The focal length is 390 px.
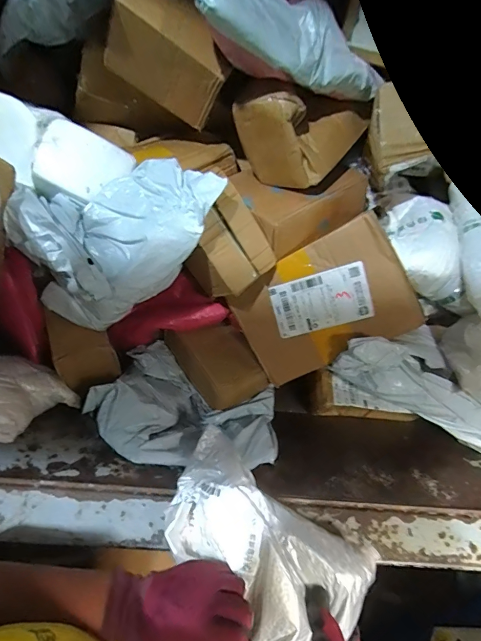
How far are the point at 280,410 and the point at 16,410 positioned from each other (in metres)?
0.387

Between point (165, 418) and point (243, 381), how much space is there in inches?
4.81

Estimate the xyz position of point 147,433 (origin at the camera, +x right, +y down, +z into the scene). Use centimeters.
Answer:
(-12.4, 15.2, 50.9)

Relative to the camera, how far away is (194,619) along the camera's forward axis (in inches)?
11.73

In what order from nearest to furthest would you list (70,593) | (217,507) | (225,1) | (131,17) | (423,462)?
(70,593) < (217,507) < (225,1) < (131,17) < (423,462)

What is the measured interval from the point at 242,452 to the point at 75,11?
0.578 meters

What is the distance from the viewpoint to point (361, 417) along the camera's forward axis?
0.633 metres

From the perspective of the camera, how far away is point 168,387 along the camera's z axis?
0.593 m

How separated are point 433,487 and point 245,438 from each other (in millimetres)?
255

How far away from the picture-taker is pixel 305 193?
1.831 feet

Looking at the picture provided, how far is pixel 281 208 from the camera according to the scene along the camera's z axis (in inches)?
21.75

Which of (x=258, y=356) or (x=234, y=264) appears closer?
(x=234, y=264)

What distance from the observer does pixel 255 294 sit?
0.564 metres

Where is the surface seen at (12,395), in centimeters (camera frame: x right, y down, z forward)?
(-29.4, 9.9, 49.7)

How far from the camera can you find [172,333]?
60.5 cm

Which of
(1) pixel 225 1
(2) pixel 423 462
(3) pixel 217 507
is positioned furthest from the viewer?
(2) pixel 423 462

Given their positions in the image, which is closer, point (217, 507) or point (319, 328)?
point (217, 507)

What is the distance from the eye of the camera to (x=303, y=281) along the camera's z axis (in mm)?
543

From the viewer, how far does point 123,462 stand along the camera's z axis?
0.494 m

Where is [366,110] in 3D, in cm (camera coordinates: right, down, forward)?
(17.1, -28.2, 57.7)

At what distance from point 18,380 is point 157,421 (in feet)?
0.642

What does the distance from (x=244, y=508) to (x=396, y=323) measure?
1.007 feet
